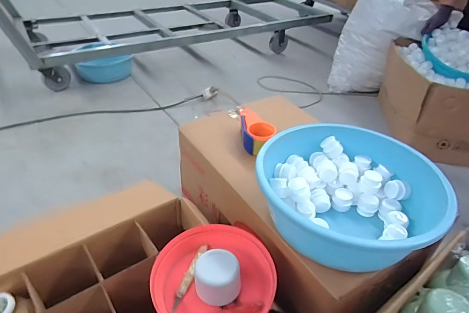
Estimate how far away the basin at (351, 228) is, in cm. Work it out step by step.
Edge pixels: (263, 195), (457, 196)
Real span ≈ 41.0 cm
Apparent span = √((457 − 263)² + (196 − 195)²) = 194 px
Focal length ≈ 340 px
Depth = focal length × real span / apparent span = 340 × 41.0 / 194 = 71.9 cm
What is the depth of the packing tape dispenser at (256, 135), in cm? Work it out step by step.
Edge pixels: (239, 110), (270, 138)
Real span ≈ 11.9 cm
Apparent span = √((270 − 239)² + (138 − 110)²) = 42 px
Depth = focal length × real span / apparent span = 340 × 11.9 / 42 = 96.3 cm
